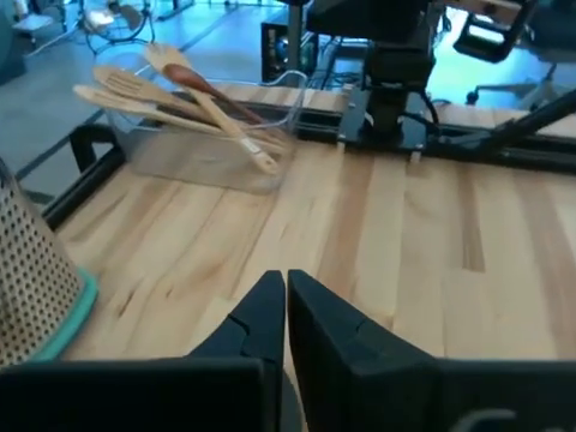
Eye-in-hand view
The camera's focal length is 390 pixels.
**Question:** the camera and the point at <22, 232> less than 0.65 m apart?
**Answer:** Yes.

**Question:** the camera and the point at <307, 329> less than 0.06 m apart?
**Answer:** No.

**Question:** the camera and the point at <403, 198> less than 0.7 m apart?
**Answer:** Yes.

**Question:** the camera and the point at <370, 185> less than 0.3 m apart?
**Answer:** No.

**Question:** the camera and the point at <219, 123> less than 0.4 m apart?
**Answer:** No.

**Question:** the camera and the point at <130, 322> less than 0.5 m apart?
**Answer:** Yes.

